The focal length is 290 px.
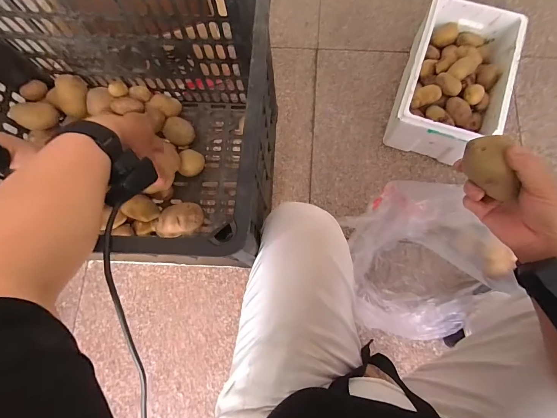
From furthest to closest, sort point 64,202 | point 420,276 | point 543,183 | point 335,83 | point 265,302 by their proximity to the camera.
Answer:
point 335,83 → point 420,276 → point 265,302 → point 543,183 → point 64,202

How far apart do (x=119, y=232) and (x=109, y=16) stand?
323 millimetres

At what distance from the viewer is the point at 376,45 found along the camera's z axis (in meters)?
0.955

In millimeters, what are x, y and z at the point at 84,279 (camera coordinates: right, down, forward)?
(-538, 196, 835)

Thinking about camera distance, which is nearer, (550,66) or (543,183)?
(543,183)

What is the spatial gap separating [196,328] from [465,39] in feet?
3.717

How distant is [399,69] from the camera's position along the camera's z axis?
36.32 inches

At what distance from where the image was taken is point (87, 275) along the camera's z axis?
0.838m

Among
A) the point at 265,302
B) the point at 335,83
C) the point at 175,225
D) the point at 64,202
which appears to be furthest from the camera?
the point at 335,83

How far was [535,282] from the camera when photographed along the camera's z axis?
26.2 cm

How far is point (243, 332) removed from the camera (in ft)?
1.340

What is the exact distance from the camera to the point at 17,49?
0.488 metres

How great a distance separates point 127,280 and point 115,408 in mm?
311

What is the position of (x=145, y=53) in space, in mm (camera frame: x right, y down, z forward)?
(-217, -254, 482)

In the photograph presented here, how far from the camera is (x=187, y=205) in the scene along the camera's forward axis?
0.518m

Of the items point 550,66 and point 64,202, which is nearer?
point 64,202

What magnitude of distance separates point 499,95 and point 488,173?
0.600 meters

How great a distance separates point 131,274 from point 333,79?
0.841 m

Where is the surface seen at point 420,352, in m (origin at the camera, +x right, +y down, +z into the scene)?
(0.360, 0.364, 0.737)

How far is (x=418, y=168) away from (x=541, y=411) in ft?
2.102

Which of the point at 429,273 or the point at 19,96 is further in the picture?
the point at 429,273

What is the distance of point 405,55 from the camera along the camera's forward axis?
0.933m

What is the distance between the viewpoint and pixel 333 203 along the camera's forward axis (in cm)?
82.5
